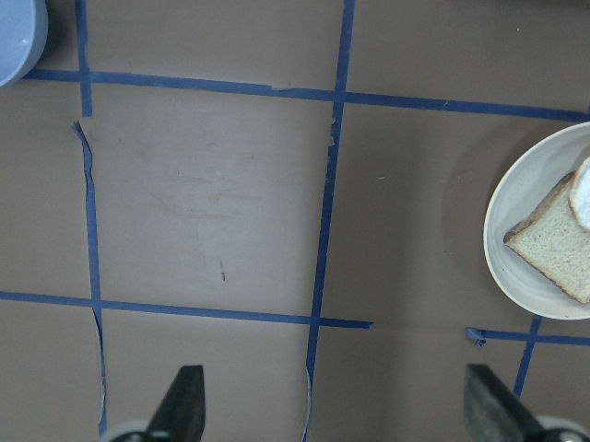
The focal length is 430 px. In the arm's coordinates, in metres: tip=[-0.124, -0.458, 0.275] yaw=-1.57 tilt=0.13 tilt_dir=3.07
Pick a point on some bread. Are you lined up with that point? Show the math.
Bread: at (549, 239)
Spot straight below the gripper: (313, 213)
Gap right in the picture ≈ 0.231 m
Gap up in the picture ≈ -0.027 m
Picture right, in the arm's axes = (cos(yaw), sin(yaw)) = (cos(-1.57), sin(-1.57)) = (0.001, -1.000)
Picture up, in the arm's axes = (-sin(yaw), cos(yaw)) = (1.000, 0.001)
Move = gap right * picture right + gap up * picture up = 0.231 * (0.001, -1.000) + (-0.027) * (1.000, 0.001) = (-0.027, -0.231) m
Target = tip + move = (-0.124, -0.458) + (-0.027, -0.231) = (-0.151, -0.689) m
Length of the move = sqrt((-0.027)^2 + (-0.231)^2) = 0.233 m
Lined up (within 0.02 m)? 0.233 >= 0.02, so no
